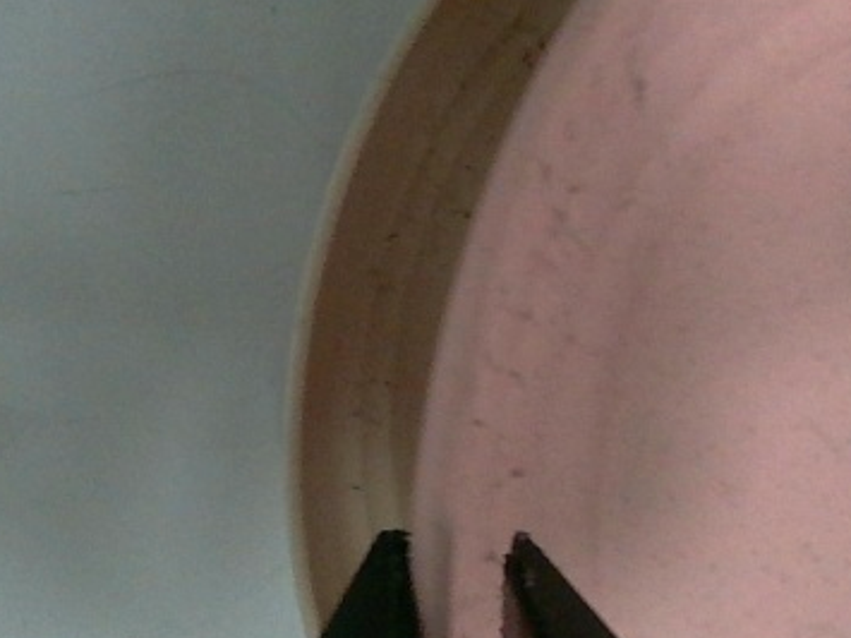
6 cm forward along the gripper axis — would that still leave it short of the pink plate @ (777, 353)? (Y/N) N.
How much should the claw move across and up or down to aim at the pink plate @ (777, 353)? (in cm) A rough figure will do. Right: 5 cm / up: 0 cm.
